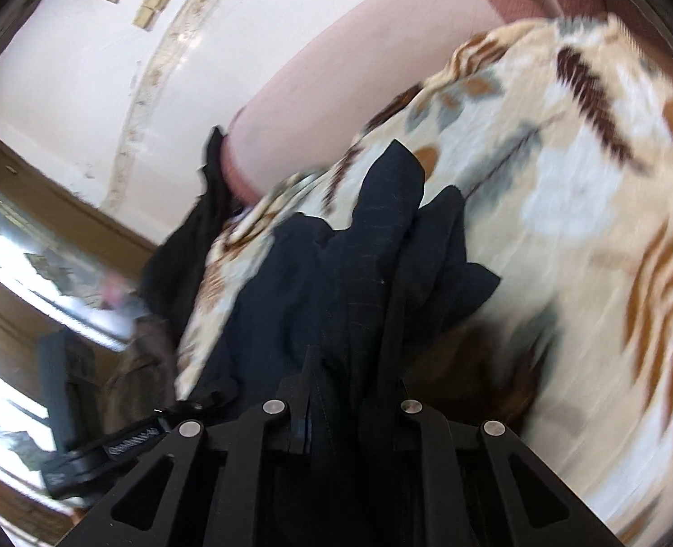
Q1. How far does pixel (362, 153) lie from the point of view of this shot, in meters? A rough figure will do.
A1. ~0.43m

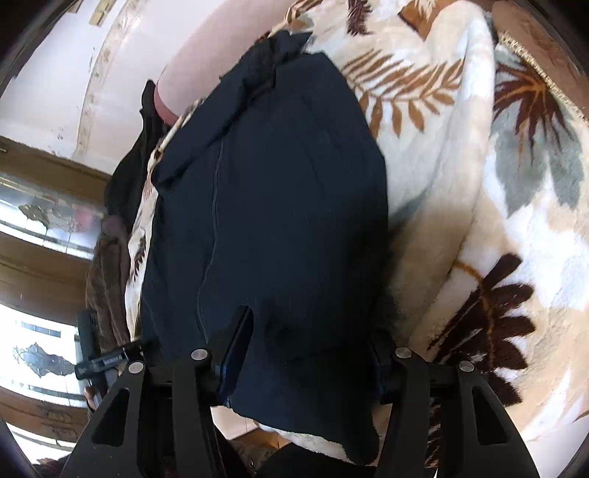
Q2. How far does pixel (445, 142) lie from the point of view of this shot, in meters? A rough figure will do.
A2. ~0.10m

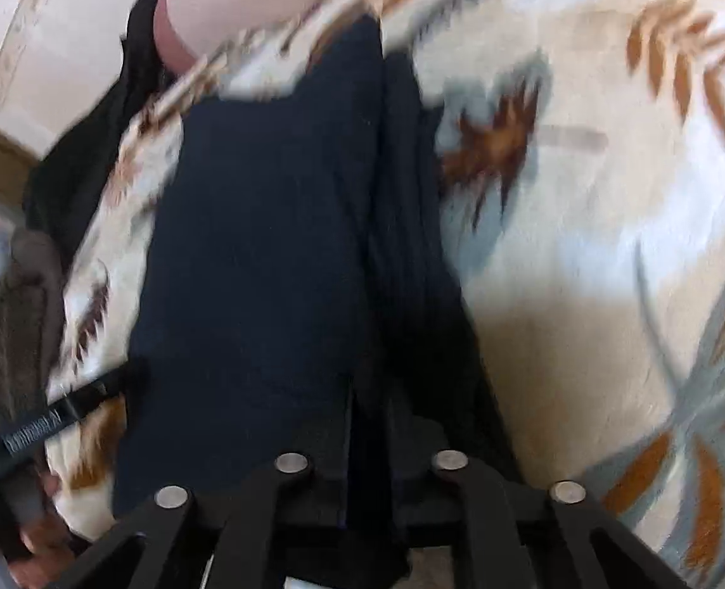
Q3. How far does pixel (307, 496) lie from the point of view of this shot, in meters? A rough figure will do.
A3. ~0.07m

